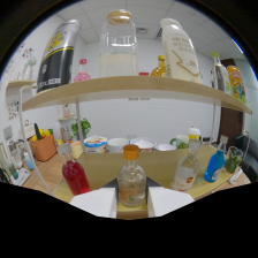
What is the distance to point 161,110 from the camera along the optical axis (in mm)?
1898

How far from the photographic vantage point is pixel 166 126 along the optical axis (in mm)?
1987

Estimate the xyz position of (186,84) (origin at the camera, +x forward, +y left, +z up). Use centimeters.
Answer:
(6.8, -4.8, 3.8)

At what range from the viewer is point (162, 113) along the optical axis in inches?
75.49

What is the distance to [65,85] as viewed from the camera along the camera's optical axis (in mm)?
68

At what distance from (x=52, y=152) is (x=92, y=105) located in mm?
1489

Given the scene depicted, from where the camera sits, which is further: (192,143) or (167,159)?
(167,159)

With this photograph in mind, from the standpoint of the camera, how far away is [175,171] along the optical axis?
0.660ft

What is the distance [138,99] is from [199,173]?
180.2cm

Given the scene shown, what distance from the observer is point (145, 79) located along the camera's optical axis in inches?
2.69

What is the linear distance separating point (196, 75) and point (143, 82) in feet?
0.270

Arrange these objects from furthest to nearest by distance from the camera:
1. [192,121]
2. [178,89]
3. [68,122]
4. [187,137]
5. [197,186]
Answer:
[192,121]
[68,122]
[187,137]
[197,186]
[178,89]

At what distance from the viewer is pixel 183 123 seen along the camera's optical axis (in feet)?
6.483

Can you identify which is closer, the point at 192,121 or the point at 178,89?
the point at 178,89

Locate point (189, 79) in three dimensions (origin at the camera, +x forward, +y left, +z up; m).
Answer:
(0.093, -0.072, 0.060)

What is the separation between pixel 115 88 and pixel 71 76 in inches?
69.84

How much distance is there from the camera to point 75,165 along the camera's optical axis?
0.127 metres
